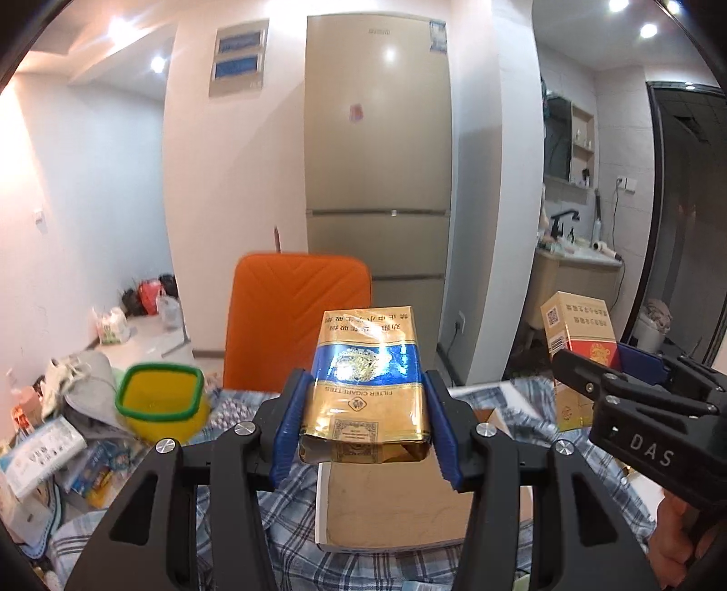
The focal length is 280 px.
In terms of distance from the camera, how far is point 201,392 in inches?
12.55

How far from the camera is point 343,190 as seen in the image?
0.884m

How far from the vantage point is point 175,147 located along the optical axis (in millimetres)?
1129

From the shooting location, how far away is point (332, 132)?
31.34 inches

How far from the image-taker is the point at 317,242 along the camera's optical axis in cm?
95.0

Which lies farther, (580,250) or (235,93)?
(580,250)

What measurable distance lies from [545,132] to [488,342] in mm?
1344

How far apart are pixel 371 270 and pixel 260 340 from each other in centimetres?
51.0

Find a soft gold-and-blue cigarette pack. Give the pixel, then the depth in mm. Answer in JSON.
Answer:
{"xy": [369, 387], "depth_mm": 104}

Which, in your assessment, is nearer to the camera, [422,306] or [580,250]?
[422,306]

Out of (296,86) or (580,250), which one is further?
(580,250)

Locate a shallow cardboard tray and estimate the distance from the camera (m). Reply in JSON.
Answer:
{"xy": [395, 505], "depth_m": 0.262}

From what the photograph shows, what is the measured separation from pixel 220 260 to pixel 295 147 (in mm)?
756

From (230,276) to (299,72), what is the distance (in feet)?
3.981

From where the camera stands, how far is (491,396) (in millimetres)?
433

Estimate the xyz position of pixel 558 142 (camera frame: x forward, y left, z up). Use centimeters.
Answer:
(121.1, -123.8, 101.8)

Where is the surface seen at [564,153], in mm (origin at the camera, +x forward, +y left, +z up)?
(1237, -1291, 957)

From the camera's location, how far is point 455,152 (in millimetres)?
1308

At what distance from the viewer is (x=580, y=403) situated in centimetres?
13.3
